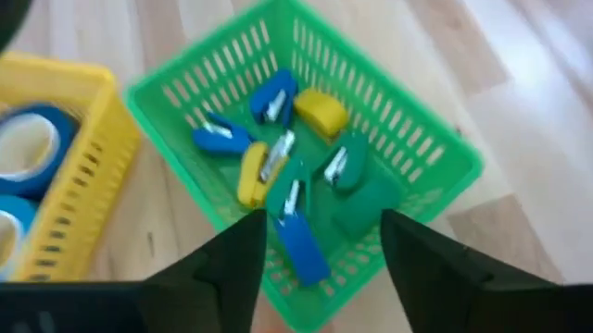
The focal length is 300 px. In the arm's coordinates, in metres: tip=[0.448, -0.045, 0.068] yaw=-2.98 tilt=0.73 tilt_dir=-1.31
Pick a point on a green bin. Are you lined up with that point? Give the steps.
Green bin: at (422, 129)
Spot straight below the gripper: (326, 247)
Gap right in the picture ≈ 0.050 m
Gap up in the picture ≈ 0.052 m
Picture right, in the arm's axes = (cos(yaw), sin(yaw)) = (cos(-2.98), sin(-2.98)) = (-0.987, -0.161)
Picture up, in the arm's axes = (-sin(yaw), cos(yaw)) = (0.161, -0.987)
Move = gap right × picture right + gap up × picture up = 0.050 × (-0.987, -0.161) + 0.052 × (0.161, -0.987) = (-0.041, -0.059) m
Goal = tip + move = (0.448, -0.045) + (-0.041, -0.059) = (0.407, -0.104) m
Distance to move = √((-0.041)² + (-0.059)²) = 0.072 m
Lined up (within 0.02 m)? 0.072 ≥ 0.02, so no
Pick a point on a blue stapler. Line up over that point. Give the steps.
Blue stapler: at (301, 245)
Spot straight below the gripper: (326, 247)
Gap right in the picture ≈ -0.013 m
Gap up in the picture ≈ -0.002 m
Picture right, in the arm's axes = (cos(yaw), sin(yaw)) = (cos(-2.98), sin(-2.98)) = (-0.987, -0.161)
Picture up, in the arm's axes = (-sin(yaw), cos(yaw)) = (0.161, -0.987)
Move = gap right × picture right + gap up × picture up = -0.013 × (-0.987, -0.161) + (-0.002) × (0.161, -0.987) = (0.013, 0.004) m
Goal = tip + move = (0.448, -0.045) + (0.013, 0.004) = (0.461, -0.041) m
Distance to move = √(0.013² + 0.004²) = 0.014 m
Lined up to begin with (within 0.02 m)? 0.014 < 0.02, so yes
